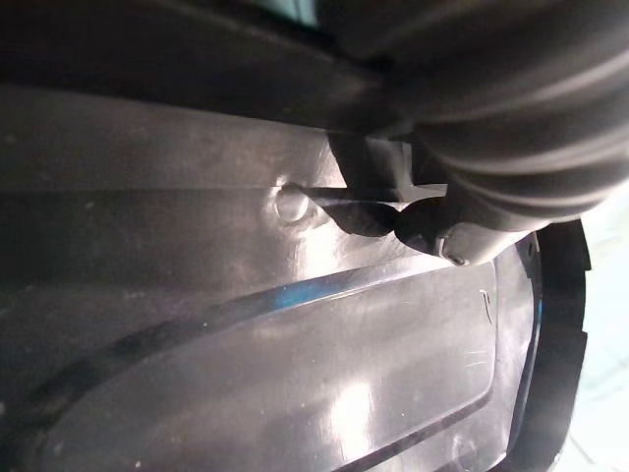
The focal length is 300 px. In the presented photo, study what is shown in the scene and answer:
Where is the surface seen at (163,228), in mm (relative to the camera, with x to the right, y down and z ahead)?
(-45, -5, 85)

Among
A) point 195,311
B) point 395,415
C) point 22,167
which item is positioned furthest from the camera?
point 395,415

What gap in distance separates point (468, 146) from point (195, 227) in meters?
0.07

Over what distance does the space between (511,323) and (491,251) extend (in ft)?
0.44

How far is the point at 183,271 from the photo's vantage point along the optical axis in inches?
3.48

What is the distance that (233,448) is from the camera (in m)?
0.11

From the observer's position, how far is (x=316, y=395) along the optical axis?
0.405ft

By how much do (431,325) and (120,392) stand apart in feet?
0.43

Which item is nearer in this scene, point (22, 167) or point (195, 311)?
point (22, 167)

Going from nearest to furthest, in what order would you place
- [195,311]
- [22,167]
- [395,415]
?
[22,167], [195,311], [395,415]

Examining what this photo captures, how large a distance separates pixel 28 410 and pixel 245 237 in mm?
69

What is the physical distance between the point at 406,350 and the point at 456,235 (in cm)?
7.1

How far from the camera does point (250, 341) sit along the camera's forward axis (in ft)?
0.36

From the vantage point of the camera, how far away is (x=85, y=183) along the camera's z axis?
0.08 meters

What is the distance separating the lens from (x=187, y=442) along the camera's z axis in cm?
10.4

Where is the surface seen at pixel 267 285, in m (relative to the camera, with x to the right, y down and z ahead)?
(-0.020, 0.015, 0.106)

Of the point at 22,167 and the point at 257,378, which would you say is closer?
the point at 22,167

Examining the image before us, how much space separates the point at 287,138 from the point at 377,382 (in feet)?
0.36

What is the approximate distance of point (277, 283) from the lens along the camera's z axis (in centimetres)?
10.7

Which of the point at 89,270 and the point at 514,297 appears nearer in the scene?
the point at 89,270

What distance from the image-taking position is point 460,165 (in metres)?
0.07

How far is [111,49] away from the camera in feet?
0.20

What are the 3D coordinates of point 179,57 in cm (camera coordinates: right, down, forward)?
(-3.1, -4.1, 6.4)
